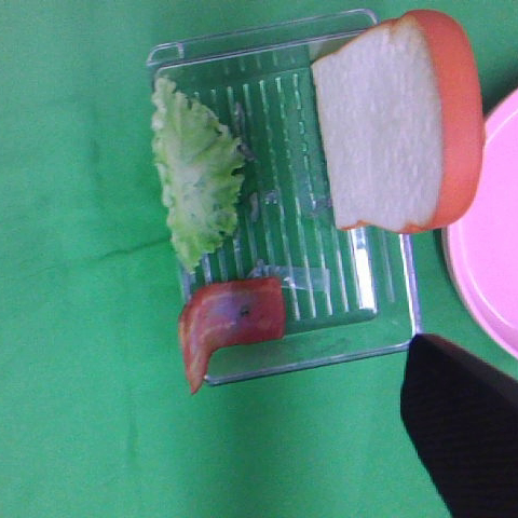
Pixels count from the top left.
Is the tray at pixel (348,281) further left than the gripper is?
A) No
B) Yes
A) No
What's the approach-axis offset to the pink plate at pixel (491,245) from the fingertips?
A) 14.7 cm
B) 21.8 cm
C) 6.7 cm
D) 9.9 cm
B) 21.8 cm
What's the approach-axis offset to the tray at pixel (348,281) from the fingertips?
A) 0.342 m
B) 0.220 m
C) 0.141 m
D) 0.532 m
B) 0.220 m
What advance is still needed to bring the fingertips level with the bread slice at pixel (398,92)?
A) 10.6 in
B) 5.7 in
B) 5.7 in
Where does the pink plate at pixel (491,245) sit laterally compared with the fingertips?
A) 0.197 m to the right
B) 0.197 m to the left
A) 0.197 m to the right
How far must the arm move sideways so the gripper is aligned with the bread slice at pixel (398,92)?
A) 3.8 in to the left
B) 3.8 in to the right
B) 3.8 in to the right
